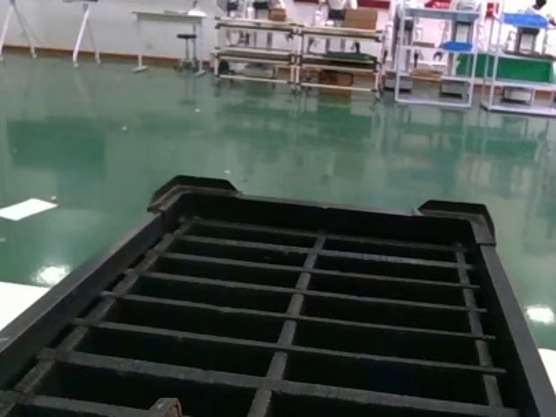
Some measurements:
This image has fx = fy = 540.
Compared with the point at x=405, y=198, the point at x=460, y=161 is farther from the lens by 2.7 ft.
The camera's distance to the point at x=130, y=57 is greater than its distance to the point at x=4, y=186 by 12.6 ft.
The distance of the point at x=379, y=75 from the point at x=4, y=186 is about 13.7 ft.
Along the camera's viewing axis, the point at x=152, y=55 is 22.3 ft out.
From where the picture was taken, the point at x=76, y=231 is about 8.4 ft away.
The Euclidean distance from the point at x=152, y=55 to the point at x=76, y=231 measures 15.5 ft.
